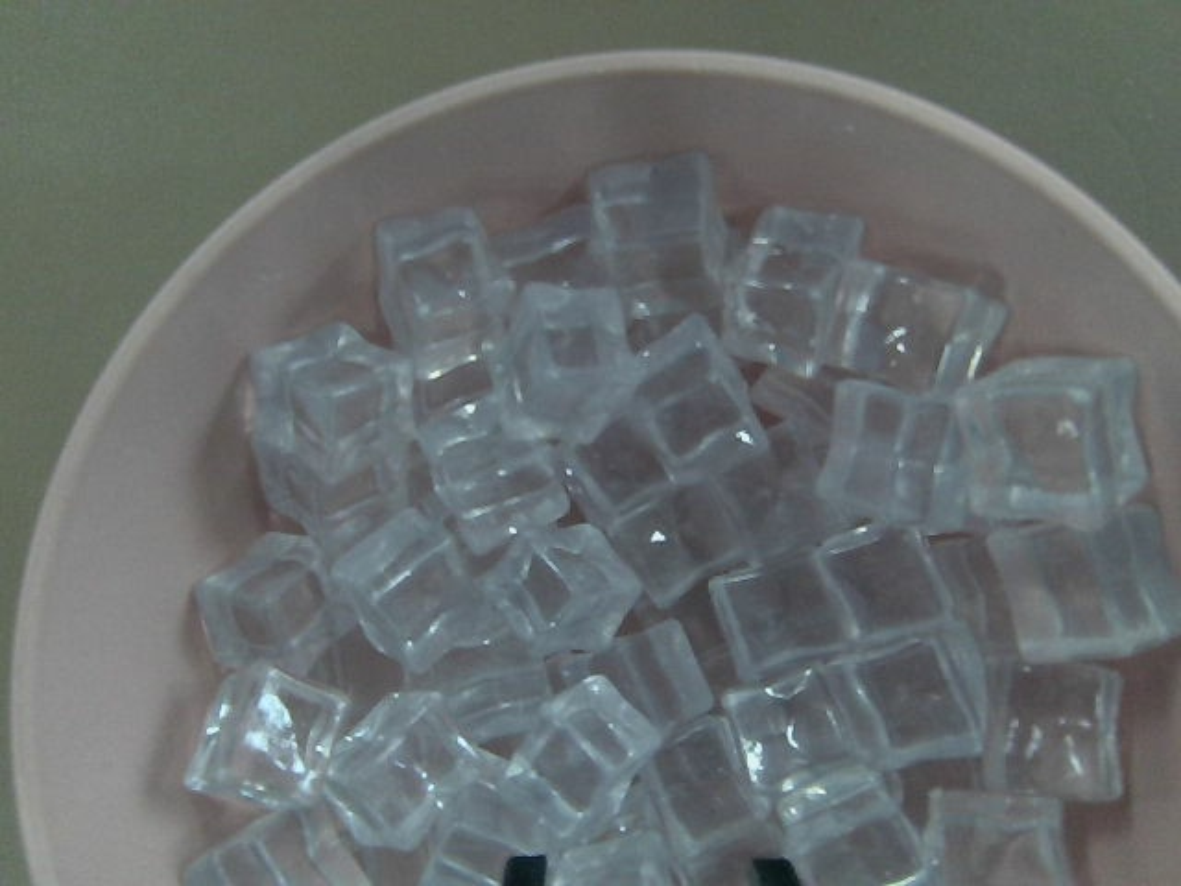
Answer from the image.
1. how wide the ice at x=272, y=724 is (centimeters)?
around 2.4 centimeters
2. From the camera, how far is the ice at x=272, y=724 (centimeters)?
around 15.7 centimeters
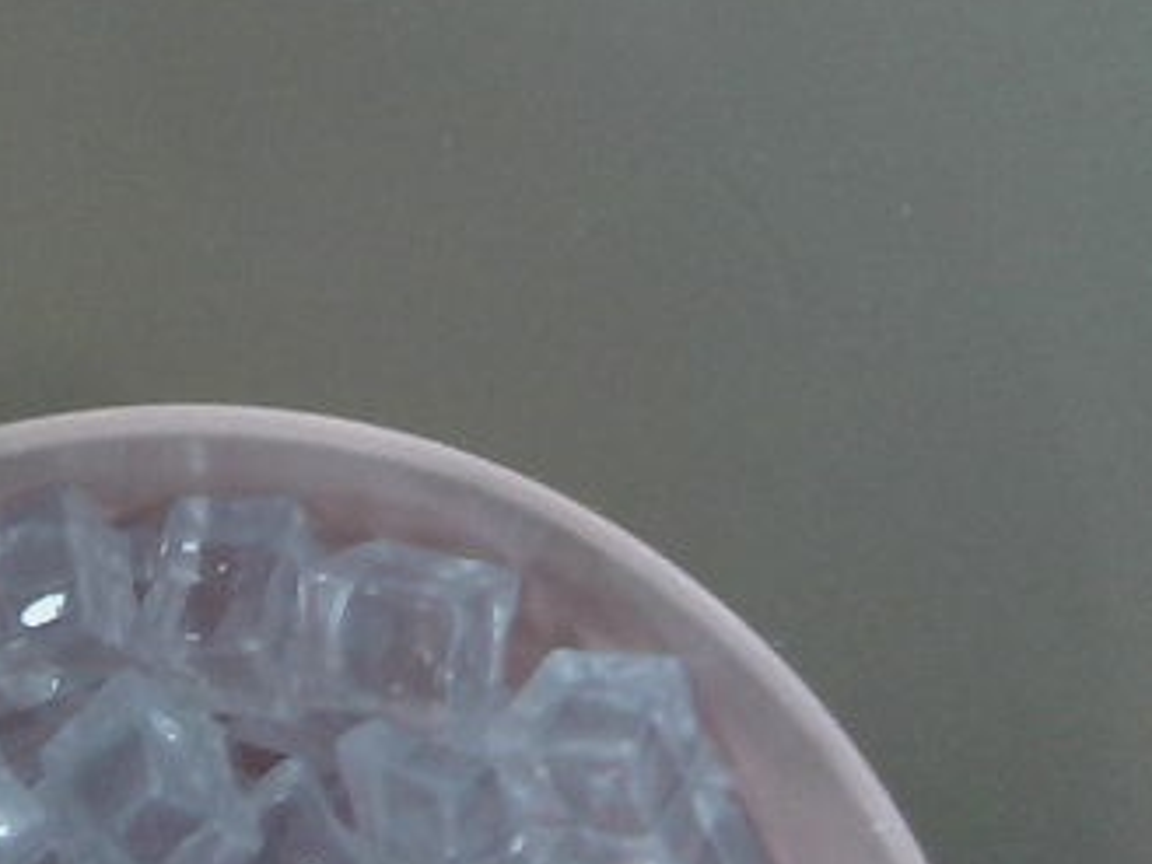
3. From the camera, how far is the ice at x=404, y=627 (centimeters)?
around 21.7 centimeters
